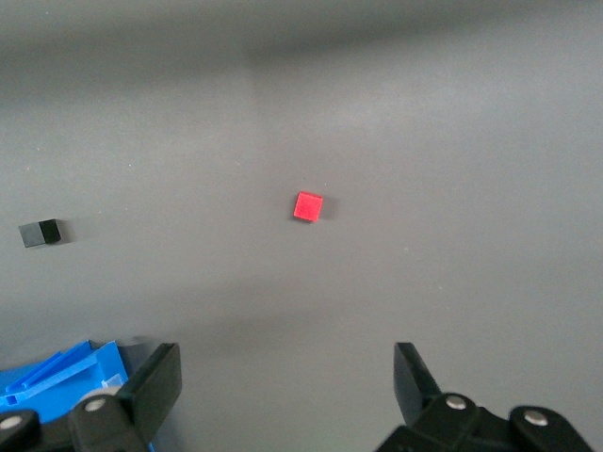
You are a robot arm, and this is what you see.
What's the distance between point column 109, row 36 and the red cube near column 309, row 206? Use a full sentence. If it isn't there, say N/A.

The segment joining point column 109, row 36 and the red cube near column 309, row 206 has a length of 39.4 cm.

